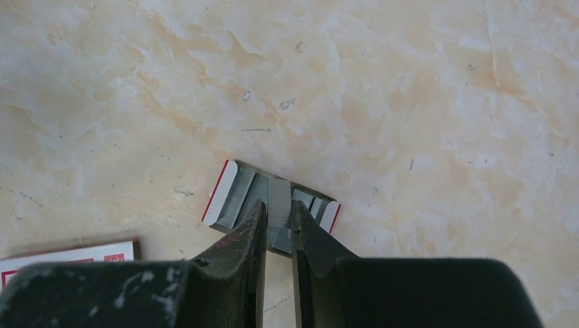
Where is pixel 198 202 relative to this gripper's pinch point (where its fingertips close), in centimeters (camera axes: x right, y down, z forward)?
(-5.0, 0.1, 2.5)

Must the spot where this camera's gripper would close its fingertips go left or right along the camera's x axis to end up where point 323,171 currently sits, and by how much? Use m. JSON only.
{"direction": "right", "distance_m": 0.025}

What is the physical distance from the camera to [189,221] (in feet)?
0.566

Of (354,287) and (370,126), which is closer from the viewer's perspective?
(354,287)

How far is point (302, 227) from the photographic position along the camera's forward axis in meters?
0.103

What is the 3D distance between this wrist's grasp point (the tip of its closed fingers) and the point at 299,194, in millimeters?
27

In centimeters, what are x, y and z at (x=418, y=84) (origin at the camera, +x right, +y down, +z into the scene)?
(8.8, -5.5, 19.9)

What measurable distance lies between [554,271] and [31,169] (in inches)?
13.49

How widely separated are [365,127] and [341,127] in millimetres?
16

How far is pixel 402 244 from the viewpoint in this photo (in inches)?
7.53

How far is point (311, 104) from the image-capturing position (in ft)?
0.614

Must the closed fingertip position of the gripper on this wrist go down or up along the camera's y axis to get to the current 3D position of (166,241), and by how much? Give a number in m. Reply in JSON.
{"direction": "down", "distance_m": 0.023}

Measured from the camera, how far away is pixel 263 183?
172 mm

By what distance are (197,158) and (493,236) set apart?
204 millimetres

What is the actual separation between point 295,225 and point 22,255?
0.519 feet

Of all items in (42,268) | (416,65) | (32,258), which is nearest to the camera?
(42,268)

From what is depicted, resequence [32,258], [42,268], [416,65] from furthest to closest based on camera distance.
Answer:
[416,65] → [32,258] → [42,268]

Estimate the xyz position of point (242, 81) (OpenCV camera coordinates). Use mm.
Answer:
(-29, -52, 182)

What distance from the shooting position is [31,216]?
160 millimetres

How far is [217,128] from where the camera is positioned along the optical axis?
178mm

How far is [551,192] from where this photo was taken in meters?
0.210

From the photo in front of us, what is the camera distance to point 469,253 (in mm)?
198

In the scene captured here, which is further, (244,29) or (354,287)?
(244,29)

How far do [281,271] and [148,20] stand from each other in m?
0.171

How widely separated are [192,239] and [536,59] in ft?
0.889

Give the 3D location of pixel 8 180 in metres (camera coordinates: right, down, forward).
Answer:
(-0.154, 0.008, 0.160)

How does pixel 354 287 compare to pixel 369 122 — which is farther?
pixel 369 122
